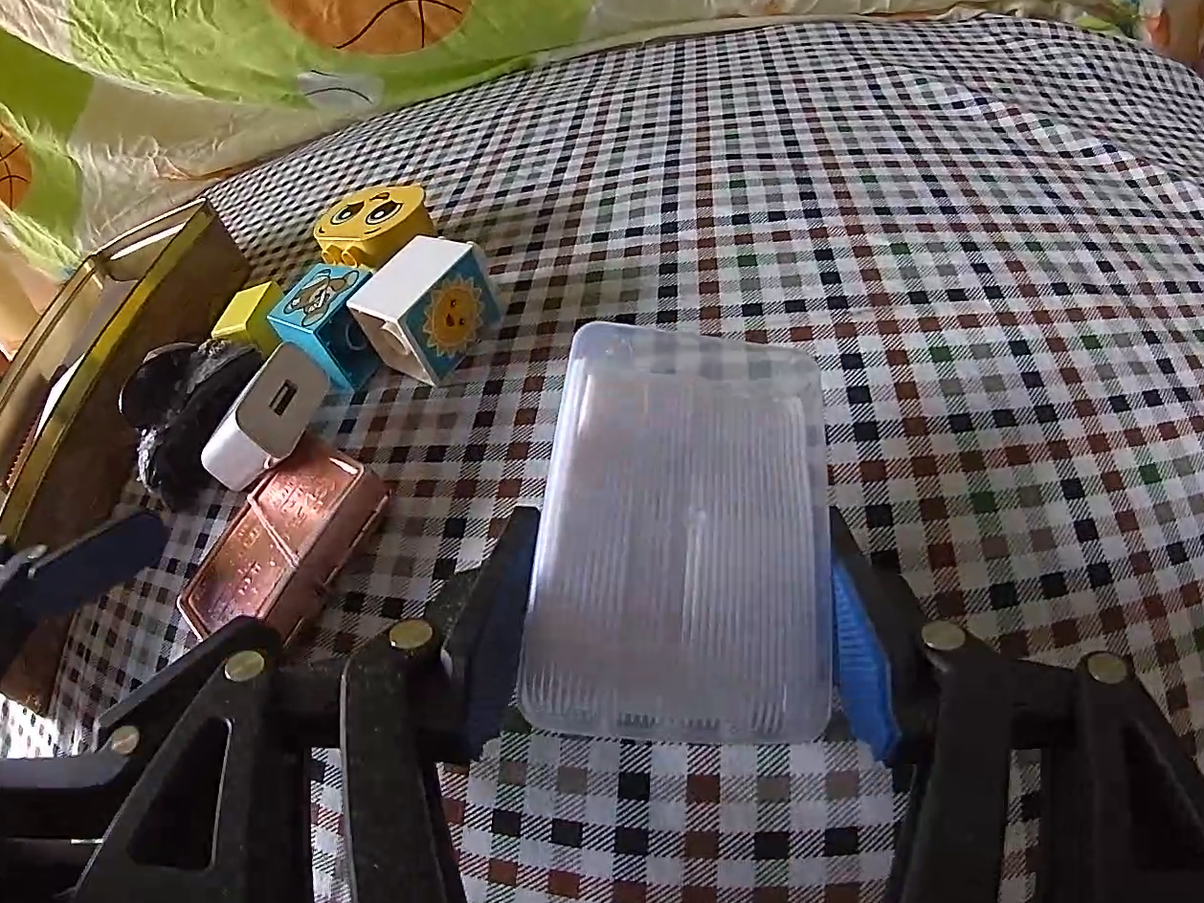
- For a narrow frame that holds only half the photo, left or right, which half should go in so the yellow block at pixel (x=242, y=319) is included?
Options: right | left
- left
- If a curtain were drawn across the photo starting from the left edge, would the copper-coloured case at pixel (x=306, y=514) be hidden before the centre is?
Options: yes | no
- yes
